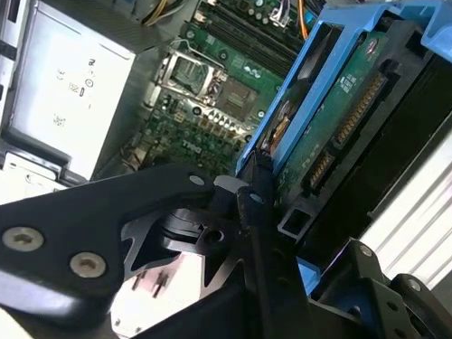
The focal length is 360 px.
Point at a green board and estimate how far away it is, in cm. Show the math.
Position in the image: (334, 108)
Opposite edges: (277, 201), (382, 32)
Size in the image = √((382 − 277)² + (201 − 32)²) = 199 px
Physical size ≈ 6.7 cm
Depth = focal length × physical size ÷ size in the image = 360 × 6.7 ÷ 199 = 12.1 cm
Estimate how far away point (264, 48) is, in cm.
40.9
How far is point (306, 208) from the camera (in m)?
0.125
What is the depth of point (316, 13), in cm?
35.7
